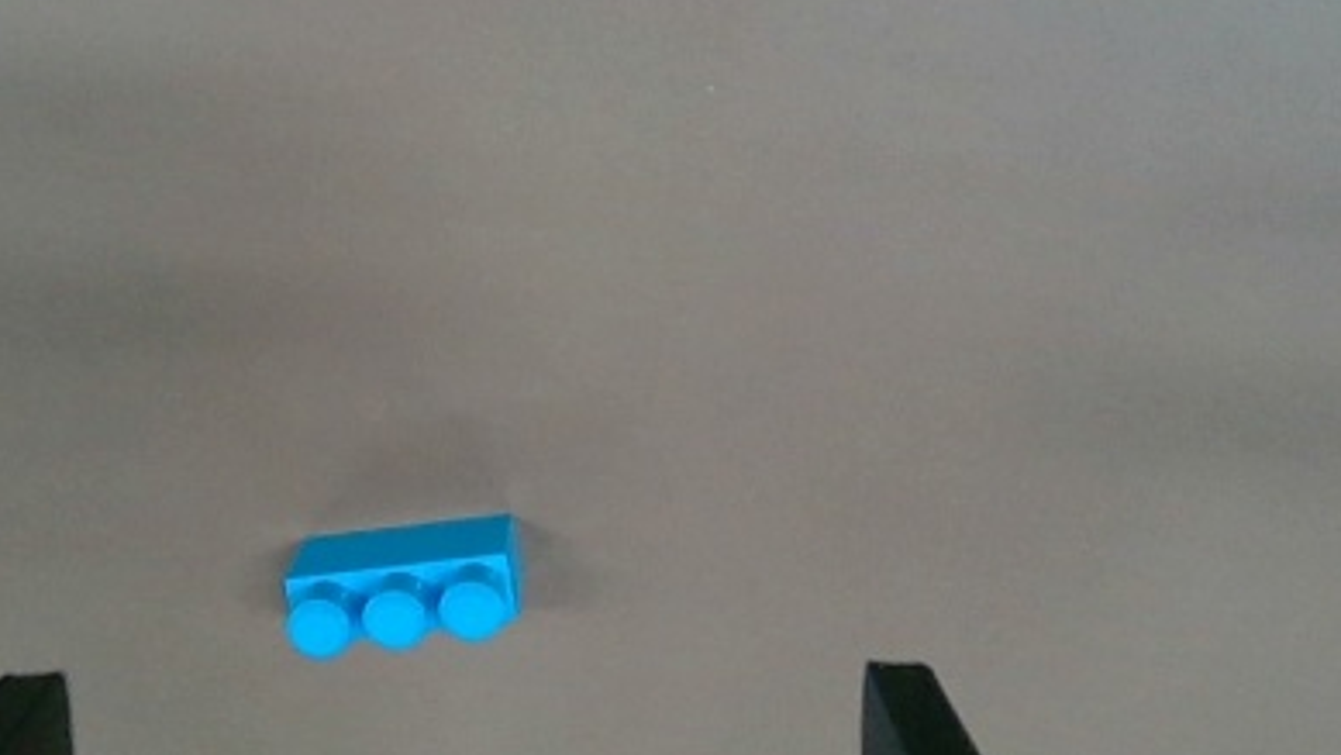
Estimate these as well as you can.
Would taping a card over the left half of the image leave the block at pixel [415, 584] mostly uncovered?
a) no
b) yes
a) no
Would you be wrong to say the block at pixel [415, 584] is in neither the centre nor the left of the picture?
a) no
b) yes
b) yes
